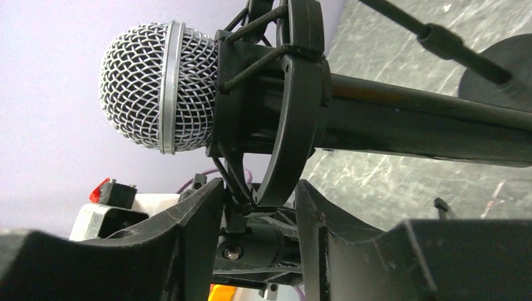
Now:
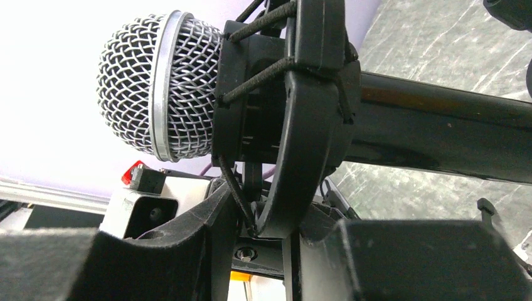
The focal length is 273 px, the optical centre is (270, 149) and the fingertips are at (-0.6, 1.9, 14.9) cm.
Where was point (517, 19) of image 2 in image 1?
[443, 51]
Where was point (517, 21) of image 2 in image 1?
[443, 53]
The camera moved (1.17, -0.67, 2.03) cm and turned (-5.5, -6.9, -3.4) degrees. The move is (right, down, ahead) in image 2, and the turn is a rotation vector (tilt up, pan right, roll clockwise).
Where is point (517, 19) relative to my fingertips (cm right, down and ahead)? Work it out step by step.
In image 1: (443, 51)
Lens distortion: small
Without the rotation = (443, 51) rotated by (5.5, 6.9, 3.4) degrees = (509, 22)
Shift in x = 509 - 517 = -8 px, too small to triangulate
Estimated depth ≈ 21.5 cm
Right of the camera ≈ 19.7 cm
Down from the camera ≈ -10.4 cm
From the fingertips = (right, down, depth) - fingertips = (19.7, -10.4, 21.5) - (-0.6, 1.9, 14.9) = (20.3, -12.3, 6.6) cm
Would closing now pinch that exact spot? no
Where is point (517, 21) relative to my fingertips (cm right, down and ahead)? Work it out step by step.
In image 1: (443, 53)
Lens distortion: small
Without the rotation = (443, 53) rotated by (5.5, 6.9, 3.4) degrees = (509, 25)
Shift in x = 509 - 517 = -8 px, too small to triangulate
Estimated depth ≈ 21.7 cm
Right of the camera ≈ 19.9 cm
Down from the camera ≈ -10.3 cm
From the fingertips = (right, down, depth) - fingertips = (19.9, -10.3, 21.7) - (-0.6, 1.9, 14.9) = (20.5, -12.2, 6.8) cm
Would closing now pinch that exact spot? no
